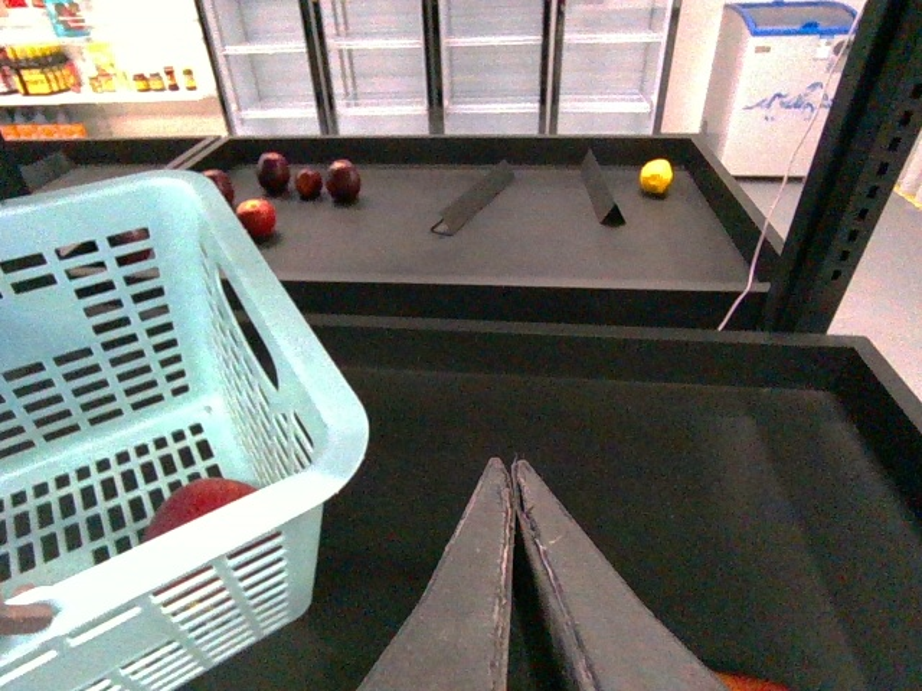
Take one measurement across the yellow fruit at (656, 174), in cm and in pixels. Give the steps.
Real span ≈ 8.2 cm
Opposite edges: (656, 159), (656, 197)
Span in the image = 197 - 159 = 38 px
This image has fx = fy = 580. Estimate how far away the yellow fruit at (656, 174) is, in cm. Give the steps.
Depth = focal length × real span / span in the image = 580 × 8.2 / 38 = 125.2 cm
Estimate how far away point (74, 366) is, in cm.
40.0
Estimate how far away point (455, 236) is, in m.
1.058
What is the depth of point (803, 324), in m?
0.694
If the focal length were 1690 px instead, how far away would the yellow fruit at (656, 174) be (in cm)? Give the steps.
Depth = focal length × real span / span in the image = 1690 × 8.2 / 38 = 364.7 cm
